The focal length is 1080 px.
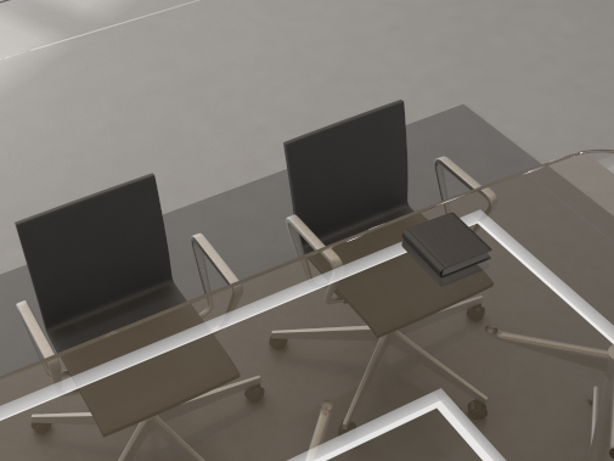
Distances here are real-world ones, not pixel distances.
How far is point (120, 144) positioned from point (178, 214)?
1.87 ft

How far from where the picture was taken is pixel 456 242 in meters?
2.90

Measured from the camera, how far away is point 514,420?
2.49 meters

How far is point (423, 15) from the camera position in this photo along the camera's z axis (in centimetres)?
535

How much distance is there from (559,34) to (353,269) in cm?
273

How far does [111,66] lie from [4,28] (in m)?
0.55

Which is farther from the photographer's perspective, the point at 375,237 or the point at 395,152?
the point at 395,152

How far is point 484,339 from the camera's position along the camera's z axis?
2.68 metres

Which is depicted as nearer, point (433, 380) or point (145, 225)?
point (433, 380)

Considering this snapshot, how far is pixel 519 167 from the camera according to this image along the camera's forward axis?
438cm

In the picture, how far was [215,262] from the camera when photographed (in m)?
3.02

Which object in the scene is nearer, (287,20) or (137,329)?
(137,329)

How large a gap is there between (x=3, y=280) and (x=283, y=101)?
154 cm

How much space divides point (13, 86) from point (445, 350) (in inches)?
119

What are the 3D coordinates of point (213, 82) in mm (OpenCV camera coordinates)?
(-432, -684, 4930)

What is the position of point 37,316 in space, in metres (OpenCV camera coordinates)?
(-0.95, 0.31, 3.78)

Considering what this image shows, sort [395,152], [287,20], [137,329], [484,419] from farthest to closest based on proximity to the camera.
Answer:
1. [287,20]
2. [395,152]
3. [137,329]
4. [484,419]

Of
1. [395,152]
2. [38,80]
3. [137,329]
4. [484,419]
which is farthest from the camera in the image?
[38,80]

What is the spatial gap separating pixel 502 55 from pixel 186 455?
3154 millimetres

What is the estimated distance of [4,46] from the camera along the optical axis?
511 centimetres

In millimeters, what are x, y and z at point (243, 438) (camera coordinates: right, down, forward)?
(-144, 468, 2460)

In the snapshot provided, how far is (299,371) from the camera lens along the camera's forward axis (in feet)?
8.55

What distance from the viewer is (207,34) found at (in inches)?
207
